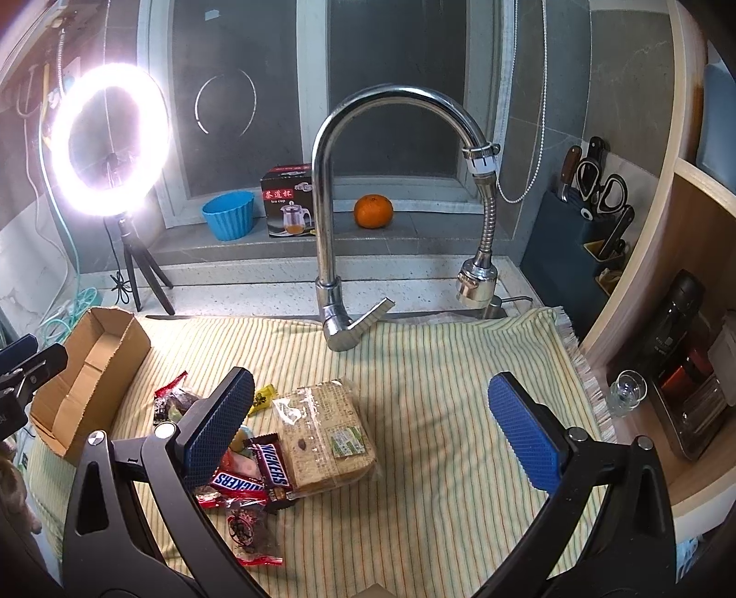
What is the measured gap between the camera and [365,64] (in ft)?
1.364

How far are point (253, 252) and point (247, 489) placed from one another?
41.7 cm

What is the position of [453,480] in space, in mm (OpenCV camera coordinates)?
(88, 199, 240)

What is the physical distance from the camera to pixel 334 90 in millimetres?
443

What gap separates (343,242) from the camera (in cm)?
51.2

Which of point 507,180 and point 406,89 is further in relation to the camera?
point 507,180

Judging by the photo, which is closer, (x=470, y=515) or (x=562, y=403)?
(x=470, y=515)

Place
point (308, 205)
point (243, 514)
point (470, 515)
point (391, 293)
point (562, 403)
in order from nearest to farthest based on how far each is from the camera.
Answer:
point (243, 514)
point (470, 515)
point (562, 403)
point (308, 205)
point (391, 293)

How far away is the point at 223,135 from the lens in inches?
18.87

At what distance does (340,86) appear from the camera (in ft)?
1.439

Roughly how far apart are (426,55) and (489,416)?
63.8 cm

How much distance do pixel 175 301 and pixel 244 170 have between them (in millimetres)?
319

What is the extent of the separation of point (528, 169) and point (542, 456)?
0.525m

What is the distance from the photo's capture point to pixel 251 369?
0.343 metres

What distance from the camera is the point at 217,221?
0.465 meters

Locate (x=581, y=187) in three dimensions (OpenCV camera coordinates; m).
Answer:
(0.327, -0.160, 0.327)

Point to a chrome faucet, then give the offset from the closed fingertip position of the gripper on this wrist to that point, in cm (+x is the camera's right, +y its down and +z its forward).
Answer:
[324,230], offset (-5.4, -10.7, 19.3)

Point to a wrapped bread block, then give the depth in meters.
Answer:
[322, 435], 0.249 meters

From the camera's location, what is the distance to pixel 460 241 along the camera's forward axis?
523 millimetres
